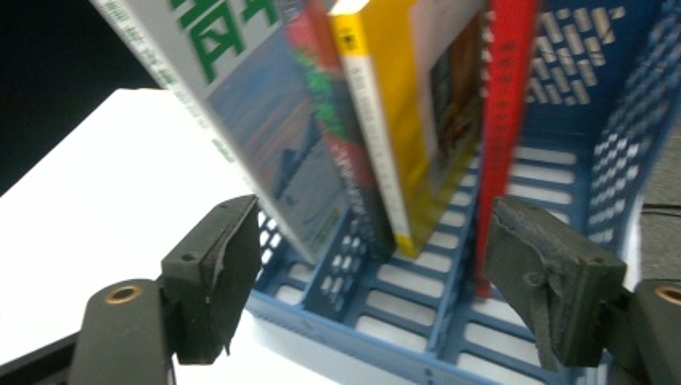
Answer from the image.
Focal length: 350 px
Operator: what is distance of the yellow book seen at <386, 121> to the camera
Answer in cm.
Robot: Close to 19.1 cm.
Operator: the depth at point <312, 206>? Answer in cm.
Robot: It's 30.1 cm away.
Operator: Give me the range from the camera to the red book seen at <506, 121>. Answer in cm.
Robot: Around 13.7 cm.
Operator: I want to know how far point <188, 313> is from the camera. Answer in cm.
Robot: Its depth is about 6.8 cm.
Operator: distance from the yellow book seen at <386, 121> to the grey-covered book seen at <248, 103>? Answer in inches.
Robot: About 3.6 in apart.
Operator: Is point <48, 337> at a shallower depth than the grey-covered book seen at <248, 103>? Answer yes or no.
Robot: No.
